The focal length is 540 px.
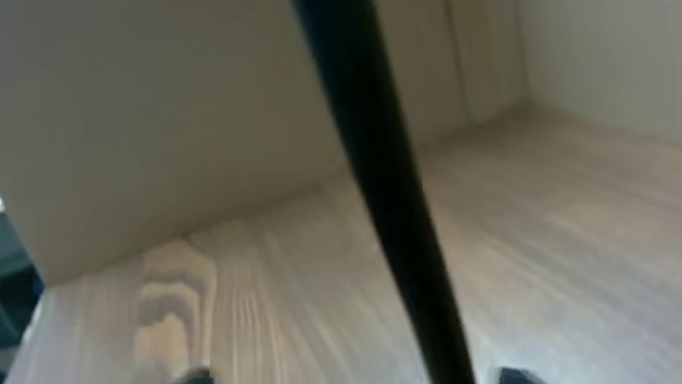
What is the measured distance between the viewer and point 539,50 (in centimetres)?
79.4

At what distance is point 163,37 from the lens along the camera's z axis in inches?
27.74

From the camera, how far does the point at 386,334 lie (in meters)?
0.471

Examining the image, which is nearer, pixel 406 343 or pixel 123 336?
pixel 406 343

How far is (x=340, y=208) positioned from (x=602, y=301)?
369 millimetres

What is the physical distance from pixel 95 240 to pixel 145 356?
0.274 metres

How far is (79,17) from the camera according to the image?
673mm

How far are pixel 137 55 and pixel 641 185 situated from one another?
62.2 centimetres

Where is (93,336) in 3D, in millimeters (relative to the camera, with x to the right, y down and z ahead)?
(-274, 161, 608)

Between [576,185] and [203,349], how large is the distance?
43.8 centimetres

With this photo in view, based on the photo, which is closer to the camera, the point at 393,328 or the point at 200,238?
the point at 393,328

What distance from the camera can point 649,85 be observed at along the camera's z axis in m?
0.618

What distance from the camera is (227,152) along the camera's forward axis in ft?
2.523

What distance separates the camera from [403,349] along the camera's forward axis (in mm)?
447

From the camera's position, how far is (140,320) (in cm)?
61.3

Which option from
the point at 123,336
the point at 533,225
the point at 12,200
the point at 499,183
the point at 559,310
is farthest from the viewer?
the point at 12,200

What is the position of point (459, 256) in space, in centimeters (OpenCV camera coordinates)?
(12.1, 6.6, 54.3)
